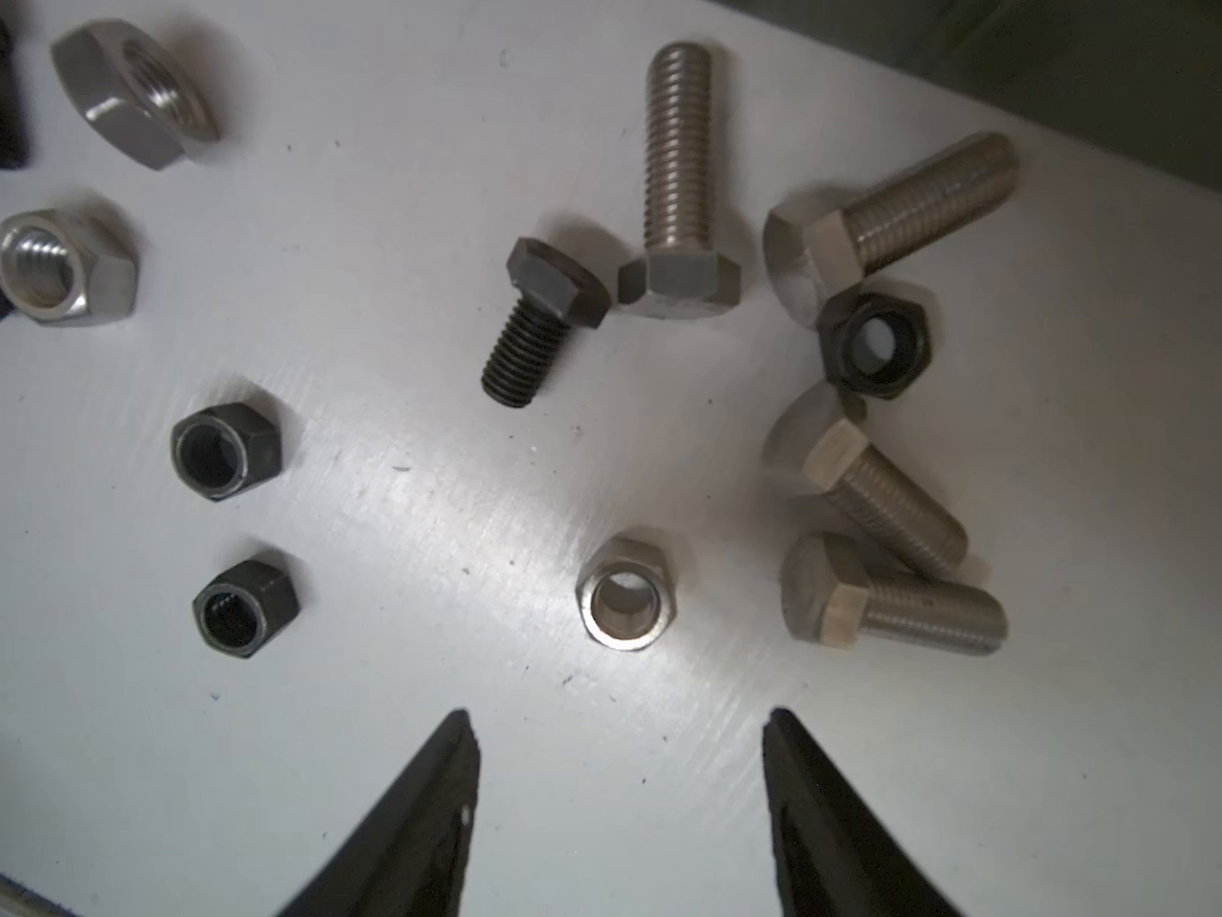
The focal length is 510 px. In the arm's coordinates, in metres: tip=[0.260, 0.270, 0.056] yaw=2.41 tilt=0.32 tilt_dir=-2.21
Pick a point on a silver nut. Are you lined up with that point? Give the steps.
Silver nut: at (626, 591)
Spot straight below the gripper: (616, 645)
Gap right in the picture ~ 0.003 m
Gap up in the picture ~ 0.010 m
Picture right, in the arm's axes = (cos(yaw), sin(yaw)) = (cos(2.41), sin(2.41)) = (-0.744, 0.668)
Picture up, in the arm's axes = (-sin(yaw), cos(yaw)) = (-0.668, -0.744)
Move = gap right * picture right + gap up * picture up = 0.003 * (-0.744, 0.668) + 0.010 * (-0.668, -0.744) = (-0.009, -0.005) m
Target = tip + move = (0.260, 0.270) + (-0.009, -0.005) = (0.251, 0.265) m
Distance to move = sqrt((-0.009)**2 + (-0.005)**2) = 0.010 m
Lined up (within 0.02 m)? 0.010 < 0.02, so yes
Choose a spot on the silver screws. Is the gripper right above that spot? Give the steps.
Silver screws: at (901, 607)
Spot straight below the gripper: (616, 645)
Gap right in the picture ~ 0.067 m
Gap up in the picture ~ 0.014 m
Picture right, in the arm's axes = (cos(yaw), sin(yaw)) = (cos(2.41), sin(2.41)) = (-0.744, 0.668)
Picture up, in the arm's axes = (-sin(yaw), cos(yaw)) = (-0.668, -0.744)
Move = gap right * picture right + gap up * picture up = 0.067 * (-0.744, 0.668) + 0.014 * (-0.668, -0.744) = (-0.059, 0.034) m
Target = tip + move = (0.260, 0.270) + (-0.059, 0.034) = (0.201, 0.304) m
Distance to move = sqrt((-0.059)**2 + 0.034**2) = 0.068 m
Lined up (within 0.02 m)? 0.068 >= 0.02, so no
